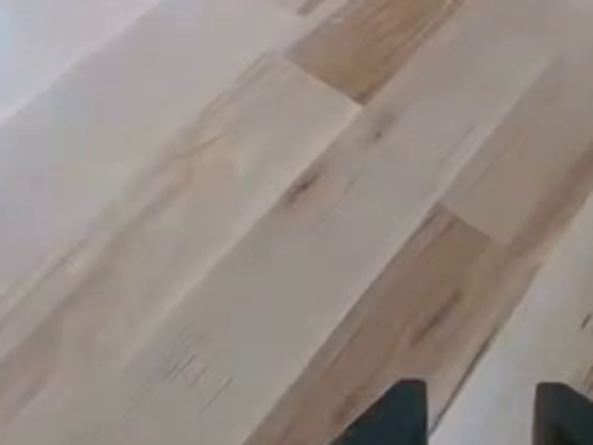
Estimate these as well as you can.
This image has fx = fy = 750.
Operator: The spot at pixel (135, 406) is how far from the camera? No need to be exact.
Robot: Approximately 0.22 metres
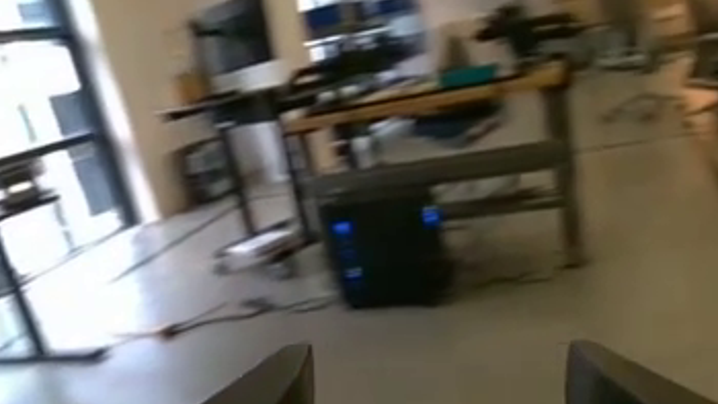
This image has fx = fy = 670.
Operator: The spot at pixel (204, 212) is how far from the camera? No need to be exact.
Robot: Approximately 5.09 metres
